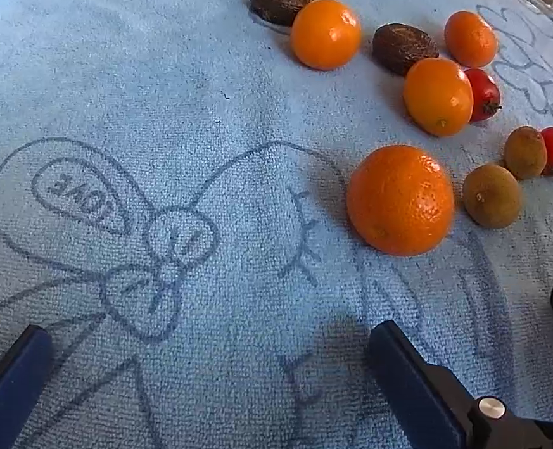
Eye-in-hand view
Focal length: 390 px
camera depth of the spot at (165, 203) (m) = 0.140
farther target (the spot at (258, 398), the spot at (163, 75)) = spot at (163, 75)
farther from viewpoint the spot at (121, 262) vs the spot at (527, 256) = spot at (527, 256)
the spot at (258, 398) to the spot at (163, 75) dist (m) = 0.153
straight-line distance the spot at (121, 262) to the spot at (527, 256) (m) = 0.174
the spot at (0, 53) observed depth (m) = 0.168
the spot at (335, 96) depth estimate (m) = 0.186
